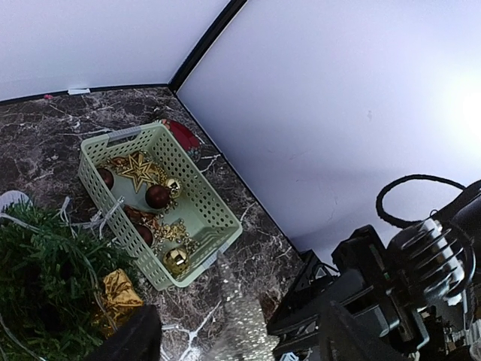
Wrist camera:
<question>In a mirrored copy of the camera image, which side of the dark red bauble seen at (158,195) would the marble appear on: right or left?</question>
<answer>right</answer>
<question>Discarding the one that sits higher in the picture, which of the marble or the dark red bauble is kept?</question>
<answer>the dark red bauble</answer>
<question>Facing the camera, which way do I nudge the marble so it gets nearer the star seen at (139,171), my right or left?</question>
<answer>left</answer>
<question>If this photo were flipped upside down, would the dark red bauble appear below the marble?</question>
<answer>no</answer>
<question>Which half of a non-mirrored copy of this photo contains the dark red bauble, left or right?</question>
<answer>left</answer>
